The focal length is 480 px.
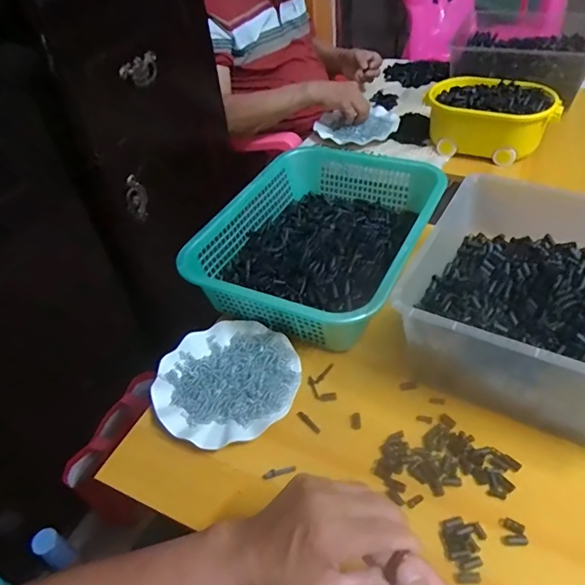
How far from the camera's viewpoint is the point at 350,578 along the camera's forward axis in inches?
13.62

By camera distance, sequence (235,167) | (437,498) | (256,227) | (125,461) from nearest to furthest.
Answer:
(437,498) < (125,461) < (256,227) < (235,167)

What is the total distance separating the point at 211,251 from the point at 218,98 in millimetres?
451

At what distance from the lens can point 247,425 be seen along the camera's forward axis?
550 mm

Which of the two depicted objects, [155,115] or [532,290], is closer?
[532,290]

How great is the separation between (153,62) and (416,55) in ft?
3.672

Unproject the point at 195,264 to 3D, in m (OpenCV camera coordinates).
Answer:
(-0.136, -0.040, 0.671)

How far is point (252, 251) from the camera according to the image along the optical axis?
72.9 cm

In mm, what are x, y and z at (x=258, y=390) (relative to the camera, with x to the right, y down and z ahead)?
(-41, 119, 576)

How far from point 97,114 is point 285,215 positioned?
362 millimetres

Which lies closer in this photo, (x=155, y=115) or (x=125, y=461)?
(x=125, y=461)

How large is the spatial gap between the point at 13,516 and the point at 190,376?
0.528 m

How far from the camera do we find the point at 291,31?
4.099 ft

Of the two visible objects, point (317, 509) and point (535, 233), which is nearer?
point (317, 509)

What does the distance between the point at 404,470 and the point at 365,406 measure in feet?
0.292

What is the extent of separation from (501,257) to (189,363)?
44.0 cm

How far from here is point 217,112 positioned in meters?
1.010

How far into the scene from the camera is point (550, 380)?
0.518 meters

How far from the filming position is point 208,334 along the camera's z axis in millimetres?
656

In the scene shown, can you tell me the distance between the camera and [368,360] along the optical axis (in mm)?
622

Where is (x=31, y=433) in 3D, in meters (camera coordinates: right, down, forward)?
(-0.448, 0.242, 0.817)

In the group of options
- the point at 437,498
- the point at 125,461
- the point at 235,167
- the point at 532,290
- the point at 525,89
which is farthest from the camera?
the point at 235,167

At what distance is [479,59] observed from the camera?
115.7 centimetres
